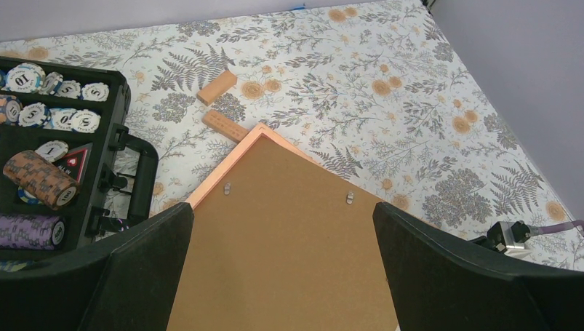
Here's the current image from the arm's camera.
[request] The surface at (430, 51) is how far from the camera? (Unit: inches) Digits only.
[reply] 28.1
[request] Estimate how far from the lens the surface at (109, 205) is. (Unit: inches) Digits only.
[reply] 16.9
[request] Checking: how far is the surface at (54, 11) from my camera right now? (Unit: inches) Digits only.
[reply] 19.2
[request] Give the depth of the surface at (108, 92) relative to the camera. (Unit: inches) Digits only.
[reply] 17.8
